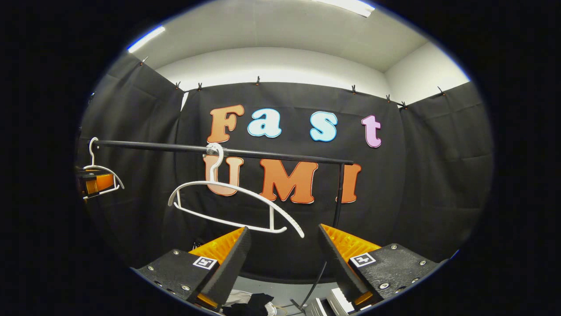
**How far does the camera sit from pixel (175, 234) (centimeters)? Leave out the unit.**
80.3

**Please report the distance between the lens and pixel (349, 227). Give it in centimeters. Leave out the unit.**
82.3

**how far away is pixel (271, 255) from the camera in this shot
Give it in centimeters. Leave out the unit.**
84.2

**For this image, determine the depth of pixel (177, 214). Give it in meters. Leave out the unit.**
0.894

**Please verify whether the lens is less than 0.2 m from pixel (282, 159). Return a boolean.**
false

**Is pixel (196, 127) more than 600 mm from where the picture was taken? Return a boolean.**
true

